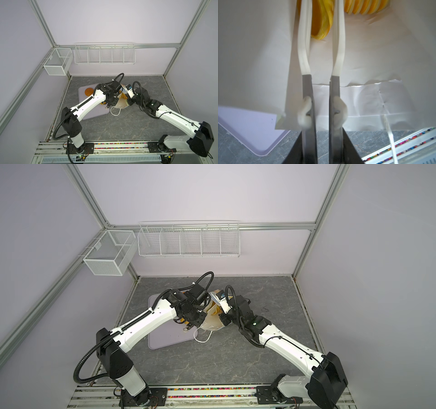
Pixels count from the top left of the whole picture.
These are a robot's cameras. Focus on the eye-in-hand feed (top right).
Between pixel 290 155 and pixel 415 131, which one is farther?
pixel 415 131

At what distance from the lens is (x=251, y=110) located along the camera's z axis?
265 mm

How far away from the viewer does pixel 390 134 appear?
0.291m

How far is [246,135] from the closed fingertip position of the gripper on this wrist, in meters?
0.329

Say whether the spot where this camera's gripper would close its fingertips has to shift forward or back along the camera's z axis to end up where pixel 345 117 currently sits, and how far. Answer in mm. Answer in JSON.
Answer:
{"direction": "back", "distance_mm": 25}

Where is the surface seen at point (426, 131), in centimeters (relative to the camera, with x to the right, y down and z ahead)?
(29.4, 13.9, 29.6)

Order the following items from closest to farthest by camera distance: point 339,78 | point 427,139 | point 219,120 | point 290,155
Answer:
point 290,155 → point 339,78 → point 219,120 → point 427,139

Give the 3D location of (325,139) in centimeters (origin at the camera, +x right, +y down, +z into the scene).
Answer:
(-0.5, 16.7, 28.9)

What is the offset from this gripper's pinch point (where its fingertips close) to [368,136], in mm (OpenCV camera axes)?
(131, 103, 196)

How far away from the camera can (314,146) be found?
0.224 feet

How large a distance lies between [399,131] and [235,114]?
1.636 ft

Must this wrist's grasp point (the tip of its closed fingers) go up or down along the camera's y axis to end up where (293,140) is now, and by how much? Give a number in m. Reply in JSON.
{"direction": "down", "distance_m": 0.125}

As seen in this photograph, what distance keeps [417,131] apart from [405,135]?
3.8 centimetres

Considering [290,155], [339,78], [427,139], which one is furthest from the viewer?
[427,139]

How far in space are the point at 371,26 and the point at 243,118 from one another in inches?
16.98

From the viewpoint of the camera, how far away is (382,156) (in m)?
0.308

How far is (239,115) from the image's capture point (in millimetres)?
267

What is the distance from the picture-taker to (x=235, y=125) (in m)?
0.272

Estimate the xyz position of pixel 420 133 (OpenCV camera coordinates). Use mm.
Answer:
(279, 143, 296)

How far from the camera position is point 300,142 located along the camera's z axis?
0.072 meters

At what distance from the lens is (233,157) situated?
11.65 inches

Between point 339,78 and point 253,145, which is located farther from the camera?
point 253,145

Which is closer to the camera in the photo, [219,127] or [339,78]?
[339,78]

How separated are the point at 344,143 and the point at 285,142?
0.290m

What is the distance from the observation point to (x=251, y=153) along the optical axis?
0.294 m

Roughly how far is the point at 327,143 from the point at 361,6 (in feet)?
1.128
